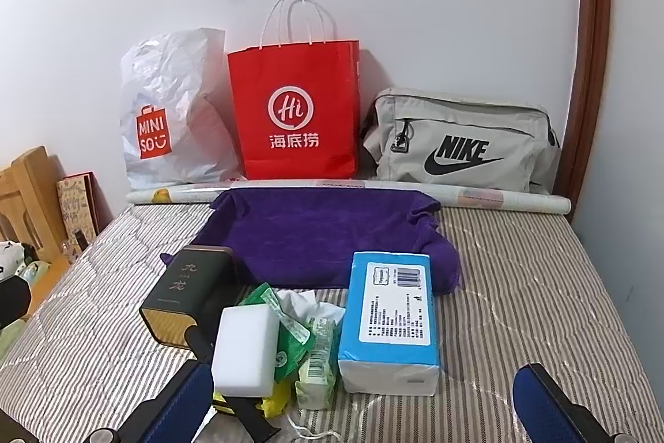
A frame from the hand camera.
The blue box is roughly 87 millimetres across.
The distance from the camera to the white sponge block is 297 millimetres.
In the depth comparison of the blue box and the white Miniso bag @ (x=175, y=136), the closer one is the blue box.
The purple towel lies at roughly 535 millimetres from the camera.
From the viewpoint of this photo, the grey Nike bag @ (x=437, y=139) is 591 millimetres away.
